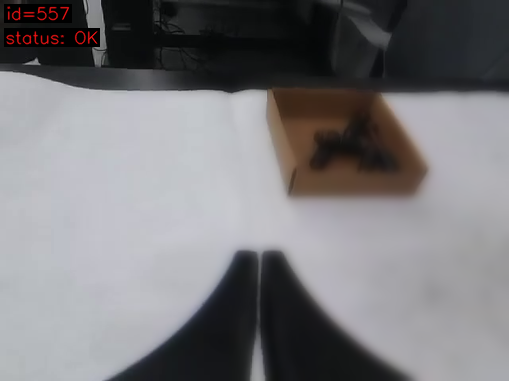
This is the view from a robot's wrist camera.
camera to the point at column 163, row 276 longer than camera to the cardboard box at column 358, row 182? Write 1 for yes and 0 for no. 0
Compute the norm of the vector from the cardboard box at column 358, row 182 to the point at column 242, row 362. about 36.1 cm
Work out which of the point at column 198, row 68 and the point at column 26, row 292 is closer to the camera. the point at column 26, row 292
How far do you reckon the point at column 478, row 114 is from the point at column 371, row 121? about 20.0 cm
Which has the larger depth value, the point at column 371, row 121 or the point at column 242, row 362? the point at column 371, row 121
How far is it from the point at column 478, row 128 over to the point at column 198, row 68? about 164.0 cm
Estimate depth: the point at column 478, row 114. about 60.8 cm
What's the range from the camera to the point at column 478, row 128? about 57.7 cm
